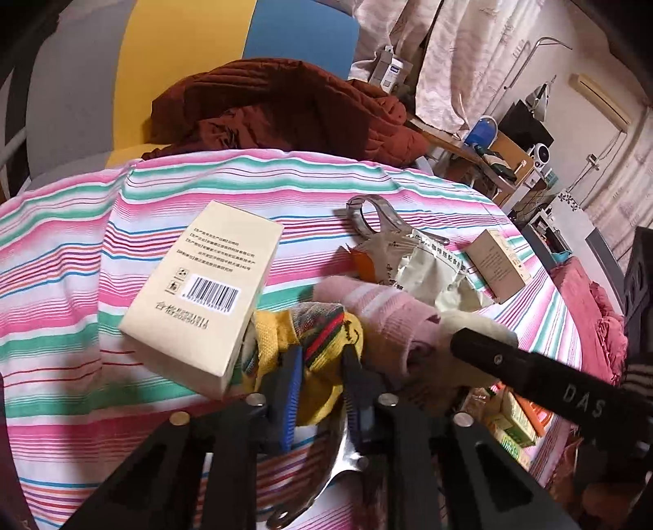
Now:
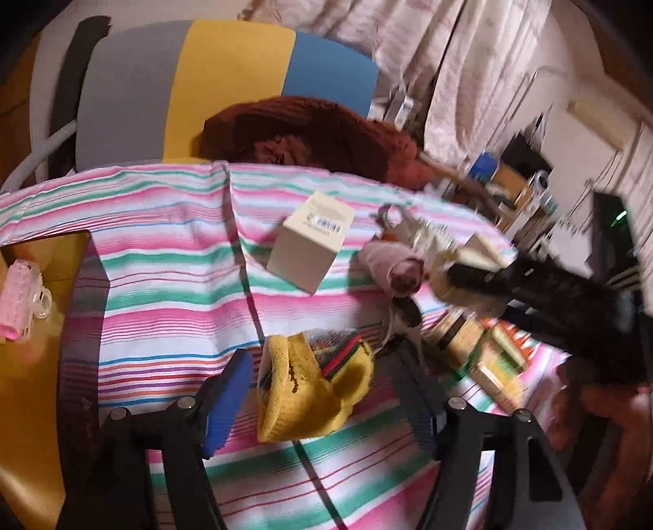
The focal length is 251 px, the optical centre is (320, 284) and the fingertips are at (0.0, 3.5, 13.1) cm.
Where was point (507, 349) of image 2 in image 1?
[519, 420]
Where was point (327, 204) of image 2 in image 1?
[223, 234]
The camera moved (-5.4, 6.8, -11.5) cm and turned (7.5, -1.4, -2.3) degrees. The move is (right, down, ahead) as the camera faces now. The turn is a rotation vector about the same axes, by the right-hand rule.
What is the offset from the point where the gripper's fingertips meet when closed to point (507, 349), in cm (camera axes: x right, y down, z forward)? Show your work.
Same point in image 1: (519, 420)
Lens distortion: too large to triangulate
Depth ≈ 23.3 cm
Right of the camera ≈ 22.4 cm
Down from the camera ≈ 7.7 cm
Offset = (right, down, depth) - fingertips = (22.4, 7.7, 23.3) - (0.0, 3.5, 13.1) = (22.4, 4.2, 10.2) cm
If I closed now, would that point be between the fingertips? no
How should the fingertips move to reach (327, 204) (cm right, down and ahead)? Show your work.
Same point in image 1: (223, 234)
Lens distortion: small
Without the rotation = (223, 234) rotated by (-7.5, 1.4, 2.3) degrees = (233, 264)
Shift in x = 233 - 327 = -94 px
Pixels from centre = 233 - 320 = -87 px
Depth = (focal length * move right - pixels from centre * move ahead) / shift = (251 * (-5.4) - (-87) * (-11.5)) / (-94) = (-1355.4 - 1000.5) / (-94) = -2355.9 / (-94) = 25.1 cm
Right of the camera ≈ 0.7 cm
Down from the camera ≈ -8.4 cm
Offset = (right, down, depth) - fingertips = (0.7, -8.4, 25.1) - (0.0, 3.5, 13.1) = (0.7, -11.9, 12.0) cm
If I closed now, would that point be between the fingertips? no
